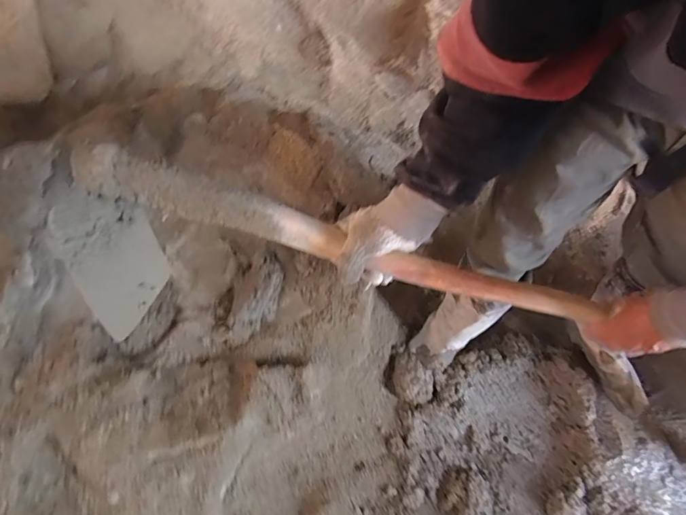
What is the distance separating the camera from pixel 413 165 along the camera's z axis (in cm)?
47.1

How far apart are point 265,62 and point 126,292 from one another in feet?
3.886

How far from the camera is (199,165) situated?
1.169 meters

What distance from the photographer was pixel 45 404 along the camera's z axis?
829 mm

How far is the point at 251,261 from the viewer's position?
995 mm

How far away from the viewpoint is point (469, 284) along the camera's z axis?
22.15 inches

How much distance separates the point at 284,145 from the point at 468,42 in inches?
32.18

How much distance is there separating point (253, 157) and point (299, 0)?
76.4 cm

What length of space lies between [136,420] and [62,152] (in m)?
0.734

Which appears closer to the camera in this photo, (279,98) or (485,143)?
(485,143)

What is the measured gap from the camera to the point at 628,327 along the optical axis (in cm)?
52.9

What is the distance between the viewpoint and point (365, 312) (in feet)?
3.130

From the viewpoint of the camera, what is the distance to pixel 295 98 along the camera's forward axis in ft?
4.747

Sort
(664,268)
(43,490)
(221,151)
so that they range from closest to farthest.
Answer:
(664,268) → (43,490) → (221,151)

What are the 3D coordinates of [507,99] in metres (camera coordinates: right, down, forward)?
(0.156, -0.150, 0.406)

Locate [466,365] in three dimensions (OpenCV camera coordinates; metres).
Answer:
(0.278, 0.243, 0.962)

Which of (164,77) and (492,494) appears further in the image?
(164,77)

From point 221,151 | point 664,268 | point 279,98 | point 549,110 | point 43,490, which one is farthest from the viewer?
point 279,98

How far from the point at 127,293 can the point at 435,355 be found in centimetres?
64.2

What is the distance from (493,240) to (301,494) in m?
0.642

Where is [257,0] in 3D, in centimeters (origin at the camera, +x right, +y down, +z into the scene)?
(-30.9, -92.5, 154.2)

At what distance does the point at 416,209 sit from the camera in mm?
490

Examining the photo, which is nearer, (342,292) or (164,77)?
(342,292)
